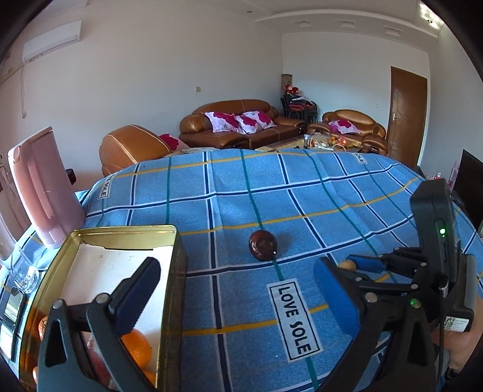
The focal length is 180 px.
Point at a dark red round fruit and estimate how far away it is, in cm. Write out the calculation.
Location: (262, 244)
Edge pixels: (262, 230), (262, 261)
Size in the image = 261 - 230 = 31 px
Physical size: about 4.0 cm
Depth = focal length * physical size / size in the image = 180 * 4.0 / 31 = 23.2 cm
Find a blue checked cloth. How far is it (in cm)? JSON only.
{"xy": [329, 204], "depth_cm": 31.6}
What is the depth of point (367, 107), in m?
2.688
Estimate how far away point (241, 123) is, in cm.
237.2
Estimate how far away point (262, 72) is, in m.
3.083
